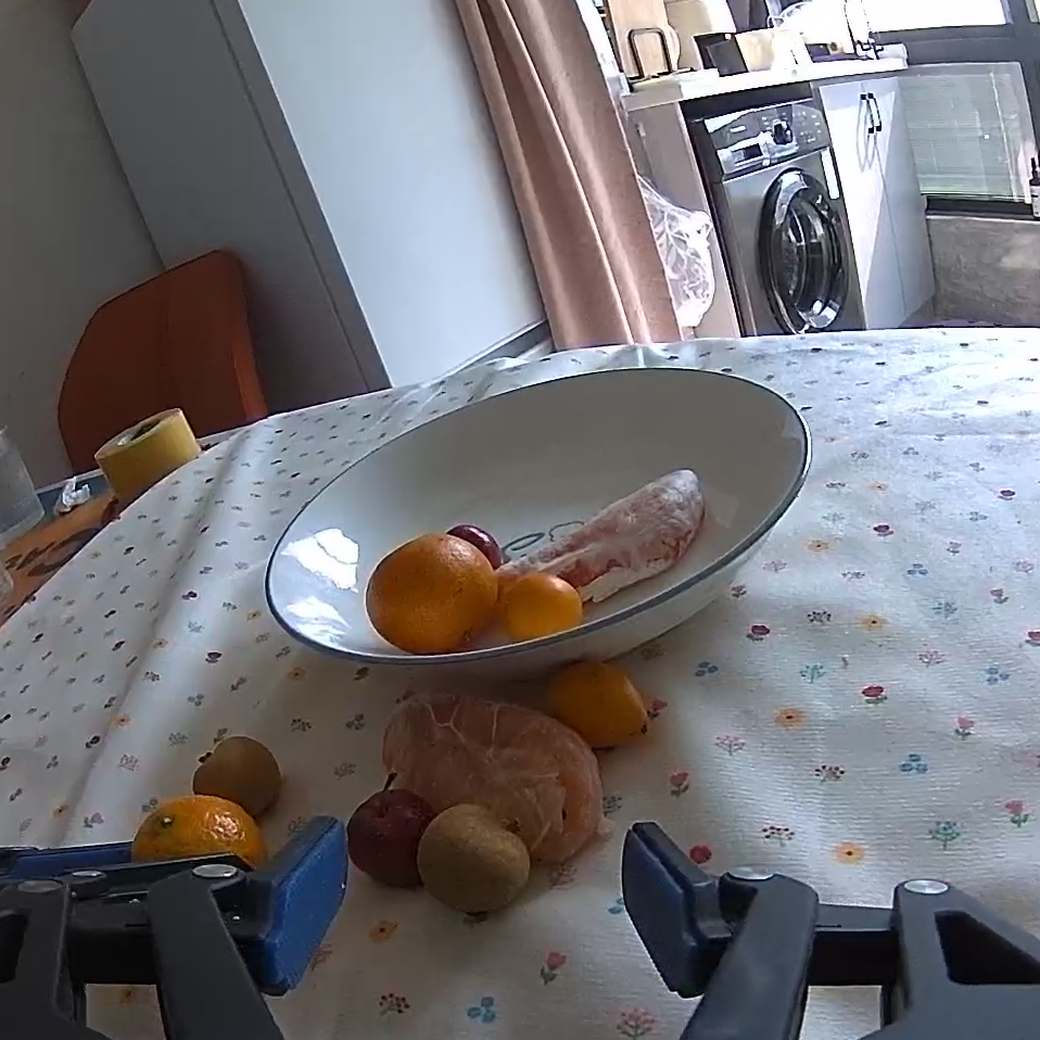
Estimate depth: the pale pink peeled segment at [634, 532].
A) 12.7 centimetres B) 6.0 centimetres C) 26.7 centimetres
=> C
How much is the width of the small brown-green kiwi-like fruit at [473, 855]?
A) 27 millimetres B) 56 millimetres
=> A
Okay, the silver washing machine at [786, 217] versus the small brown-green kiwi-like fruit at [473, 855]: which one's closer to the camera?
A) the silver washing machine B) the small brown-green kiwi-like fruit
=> B
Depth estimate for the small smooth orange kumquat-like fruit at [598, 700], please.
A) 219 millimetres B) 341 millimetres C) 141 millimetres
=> A
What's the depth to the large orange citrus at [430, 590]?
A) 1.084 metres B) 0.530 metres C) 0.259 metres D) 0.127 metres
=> C
